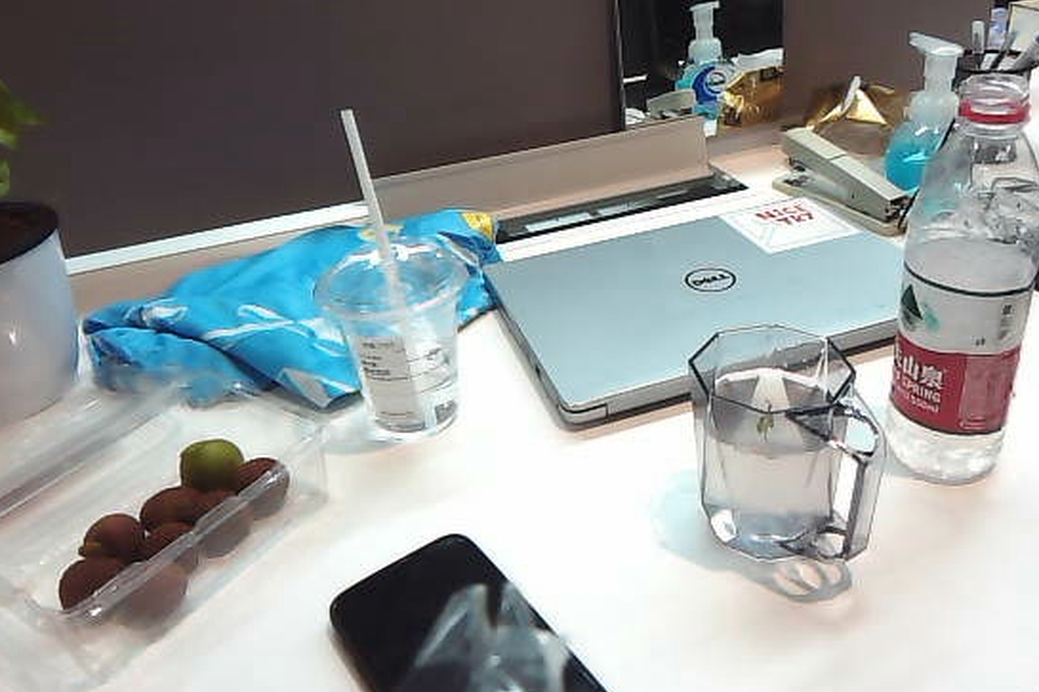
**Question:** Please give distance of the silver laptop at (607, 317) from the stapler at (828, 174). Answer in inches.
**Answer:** The direct distance between the silver laptop at (607, 317) and the stapler at (828, 174) works out to 12.6 inches.

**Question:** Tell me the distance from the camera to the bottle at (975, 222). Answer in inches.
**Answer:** Along the camera's viewing axis, the bottle at (975, 222) is 16.9 inches out.

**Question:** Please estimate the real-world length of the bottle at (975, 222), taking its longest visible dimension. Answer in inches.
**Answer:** The real-world length of the bottle at (975, 222) comes to approximately 8.9 inches.

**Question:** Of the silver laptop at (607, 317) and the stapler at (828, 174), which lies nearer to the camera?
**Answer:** Measured from the camera, the closer of the silver laptop at (607, 317) and the stapler at (828, 174) is the silver laptop.

